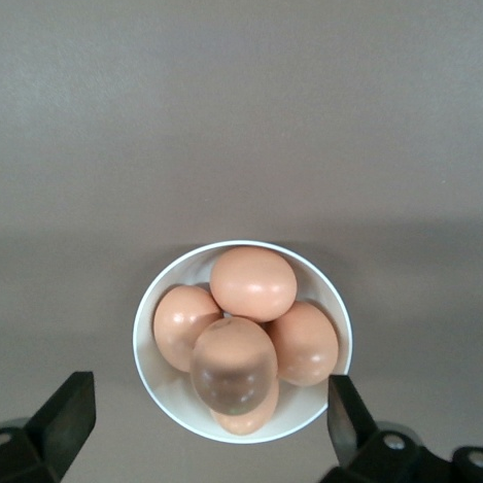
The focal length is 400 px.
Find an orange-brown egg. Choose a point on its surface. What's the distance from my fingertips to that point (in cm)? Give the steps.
Where the fingertips would meet: at (214, 382), depth ≈ 16.4 cm
Orange-brown egg: at (252, 279), depth ≈ 20.0 cm
Forward = object depth − fingertip depth = 20.0 − 16.4 = 3.6 cm
Right of the fingertips ≈ 1.7 cm
Down from the fingertips ≈ -3.9 cm
Distance = √(forward² + right² + down²) = √(3.6² + 1.7² + (-3.9)²) = 5.6 cm
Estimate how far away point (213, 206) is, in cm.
24.4
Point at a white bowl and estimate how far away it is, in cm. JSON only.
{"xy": [170, 387], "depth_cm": 22.9}
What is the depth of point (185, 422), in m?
0.224
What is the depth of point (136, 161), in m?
0.240
